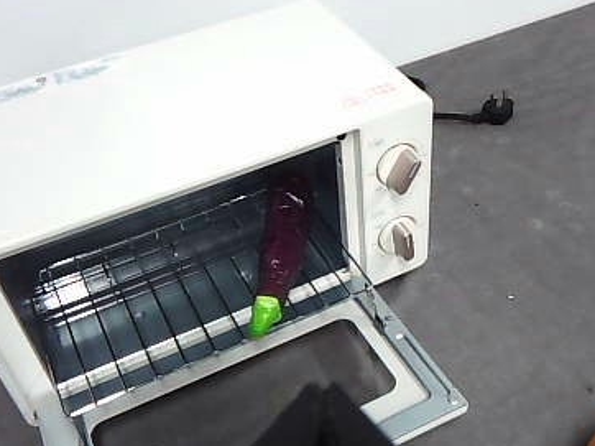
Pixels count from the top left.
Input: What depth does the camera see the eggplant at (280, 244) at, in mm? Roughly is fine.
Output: About 588 mm.
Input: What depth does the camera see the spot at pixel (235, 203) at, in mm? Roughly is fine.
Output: About 738 mm.
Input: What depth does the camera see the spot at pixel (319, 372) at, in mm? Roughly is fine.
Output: About 627 mm.
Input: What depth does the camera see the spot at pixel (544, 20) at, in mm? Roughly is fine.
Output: About 1038 mm.
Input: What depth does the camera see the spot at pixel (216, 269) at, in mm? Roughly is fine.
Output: About 682 mm.
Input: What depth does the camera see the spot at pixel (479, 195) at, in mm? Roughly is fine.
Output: About 777 mm.
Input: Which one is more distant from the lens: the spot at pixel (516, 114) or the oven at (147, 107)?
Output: The spot at pixel (516, 114).
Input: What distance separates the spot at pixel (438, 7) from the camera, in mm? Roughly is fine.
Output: About 966 mm.
